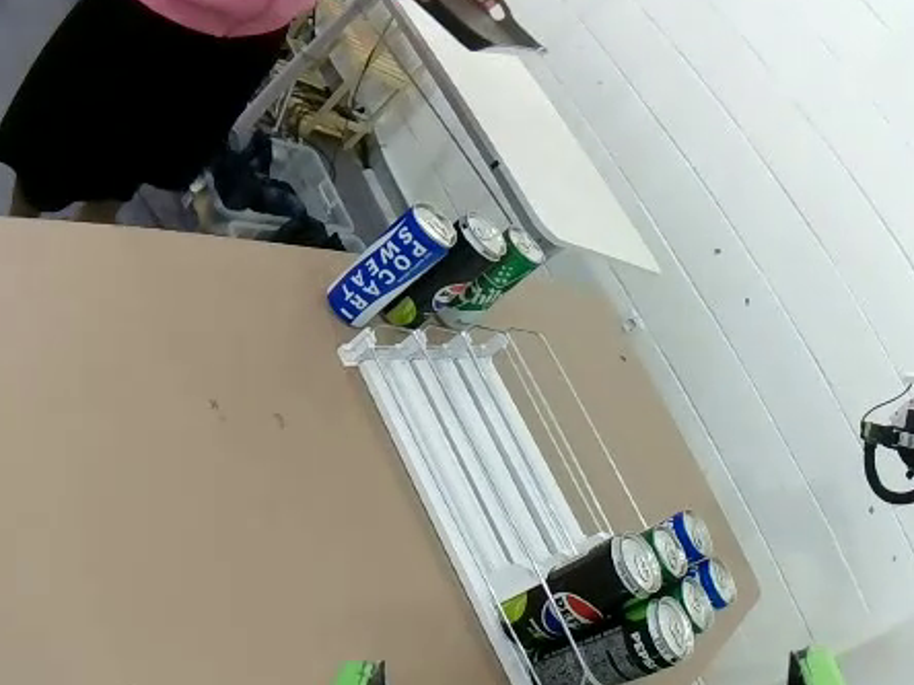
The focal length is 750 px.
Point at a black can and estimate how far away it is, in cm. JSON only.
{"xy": [616, 572], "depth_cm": 55.5}
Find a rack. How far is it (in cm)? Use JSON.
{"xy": [507, 523], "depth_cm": 71.7}
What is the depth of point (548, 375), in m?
0.951
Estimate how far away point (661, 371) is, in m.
2.158
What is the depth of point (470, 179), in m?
2.518
